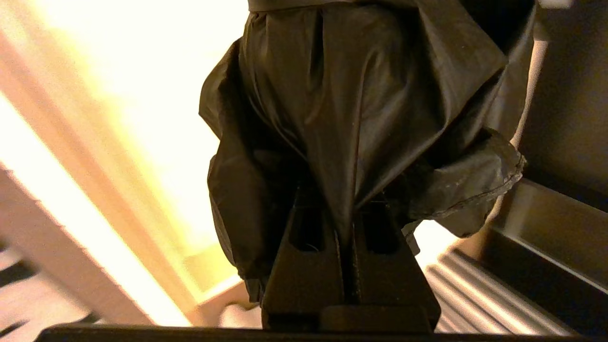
Comparing the spot at (40, 66) with the spot at (122, 307), the nearer to the camera is the spot at (40, 66).
Measured point to point, the spot at (139, 158) and the spot at (135, 305) are 26.3 centimeters apart.
In the real scene, the spot at (122, 307) and the spot at (40, 66) are separated by 40.2 centimeters, point to point.
The spot at (139, 158) has a depth from the camera of 56.4 centimeters.
